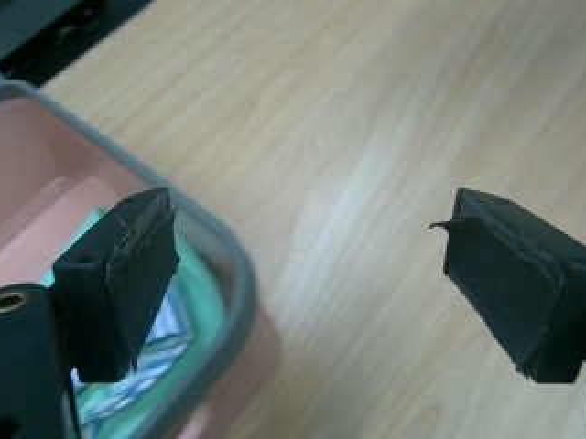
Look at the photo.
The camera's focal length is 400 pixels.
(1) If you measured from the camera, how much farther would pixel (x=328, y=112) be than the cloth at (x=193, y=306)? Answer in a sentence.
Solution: That's about 9.1 cm.
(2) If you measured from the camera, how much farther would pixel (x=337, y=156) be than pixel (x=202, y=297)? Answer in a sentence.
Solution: That's about 6.4 cm.
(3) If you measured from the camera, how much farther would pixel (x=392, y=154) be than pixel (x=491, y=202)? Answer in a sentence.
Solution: That's about 17.8 cm.
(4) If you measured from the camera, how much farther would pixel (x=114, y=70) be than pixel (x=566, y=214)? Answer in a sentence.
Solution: That's about 18.8 cm.
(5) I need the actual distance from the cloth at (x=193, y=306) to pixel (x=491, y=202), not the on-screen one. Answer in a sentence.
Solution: It's about 16.8 cm.
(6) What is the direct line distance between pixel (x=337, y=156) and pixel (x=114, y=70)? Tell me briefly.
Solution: Around 28.0 cm, point to point.
